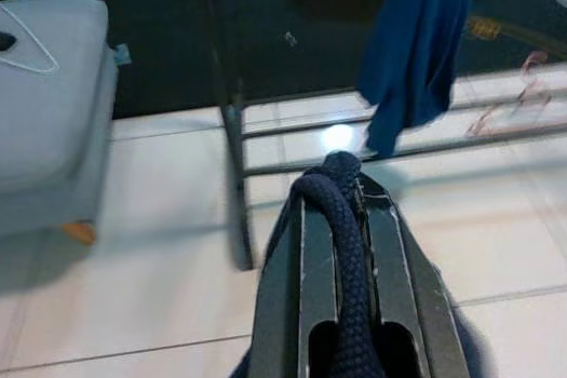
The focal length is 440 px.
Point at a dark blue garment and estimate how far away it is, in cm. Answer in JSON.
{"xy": [407, 67], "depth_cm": 74.1}
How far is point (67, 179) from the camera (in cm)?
74.1
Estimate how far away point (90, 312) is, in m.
0.844
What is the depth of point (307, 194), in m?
0.087
